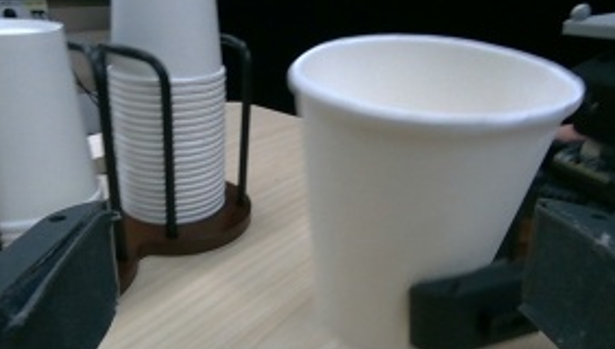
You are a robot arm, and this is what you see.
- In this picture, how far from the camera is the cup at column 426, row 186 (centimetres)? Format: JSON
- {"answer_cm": 12.6}
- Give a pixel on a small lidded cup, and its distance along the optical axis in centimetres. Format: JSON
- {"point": null, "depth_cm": null}
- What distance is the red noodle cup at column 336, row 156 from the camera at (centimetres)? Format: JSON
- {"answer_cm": null}
